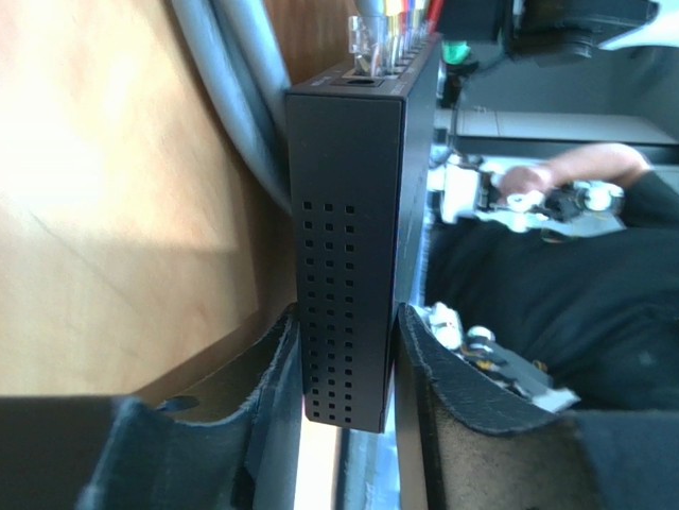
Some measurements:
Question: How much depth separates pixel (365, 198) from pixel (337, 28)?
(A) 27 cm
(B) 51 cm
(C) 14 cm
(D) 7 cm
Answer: (D)

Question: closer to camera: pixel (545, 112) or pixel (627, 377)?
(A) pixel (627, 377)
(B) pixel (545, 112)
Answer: (A)

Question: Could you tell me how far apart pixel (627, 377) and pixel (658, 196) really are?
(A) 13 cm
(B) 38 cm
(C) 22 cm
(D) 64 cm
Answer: (B)

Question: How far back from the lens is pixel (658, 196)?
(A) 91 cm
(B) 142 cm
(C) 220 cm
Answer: (A)

